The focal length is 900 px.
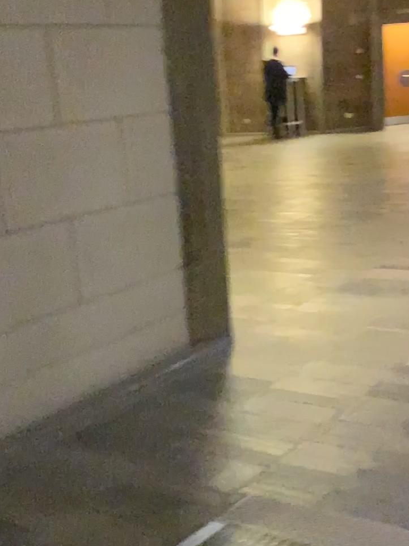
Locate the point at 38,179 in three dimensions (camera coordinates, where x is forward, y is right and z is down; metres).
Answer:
(3.90, -0.71, -0.40)

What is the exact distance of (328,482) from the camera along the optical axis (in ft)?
10.5

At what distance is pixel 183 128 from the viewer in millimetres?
4639

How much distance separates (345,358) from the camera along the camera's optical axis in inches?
178

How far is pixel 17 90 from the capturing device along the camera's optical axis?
376 centimetres

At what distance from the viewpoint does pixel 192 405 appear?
4041 mm

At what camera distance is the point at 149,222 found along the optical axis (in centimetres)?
457

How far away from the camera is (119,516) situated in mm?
3059

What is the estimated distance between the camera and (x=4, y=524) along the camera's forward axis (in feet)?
9.98

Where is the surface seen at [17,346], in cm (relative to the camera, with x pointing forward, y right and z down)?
(386, -80, 31)

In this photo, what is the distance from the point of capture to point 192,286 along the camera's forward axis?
4.82 meters
